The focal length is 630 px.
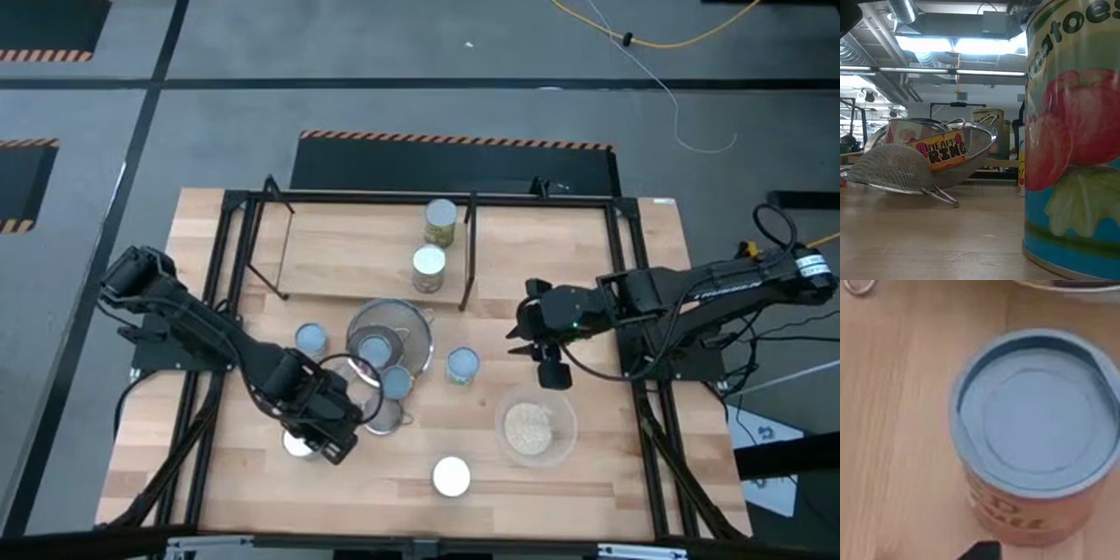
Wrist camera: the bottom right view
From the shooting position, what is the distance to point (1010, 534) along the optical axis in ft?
0.875

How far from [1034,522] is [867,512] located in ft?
0.303

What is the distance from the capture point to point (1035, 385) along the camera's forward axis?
229 mm

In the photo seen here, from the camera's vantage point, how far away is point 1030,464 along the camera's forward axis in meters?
0.215

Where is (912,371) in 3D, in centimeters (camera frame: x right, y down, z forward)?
(-3.4, -2.4, 32.4)

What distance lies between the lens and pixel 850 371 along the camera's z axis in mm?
325

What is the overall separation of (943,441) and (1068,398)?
97mm

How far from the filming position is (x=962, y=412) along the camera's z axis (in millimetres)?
224

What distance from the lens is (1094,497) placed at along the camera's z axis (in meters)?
0.236

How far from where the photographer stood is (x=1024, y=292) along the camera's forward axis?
33.9 cm

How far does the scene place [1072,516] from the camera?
246 millimetres

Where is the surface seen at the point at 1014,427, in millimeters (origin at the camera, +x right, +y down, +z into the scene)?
(12, 3, 222)

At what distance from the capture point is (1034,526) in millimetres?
245

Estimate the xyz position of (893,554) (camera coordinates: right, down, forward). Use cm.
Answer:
(-3.9, 6.2, 28.6)

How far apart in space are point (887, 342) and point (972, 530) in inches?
4.28
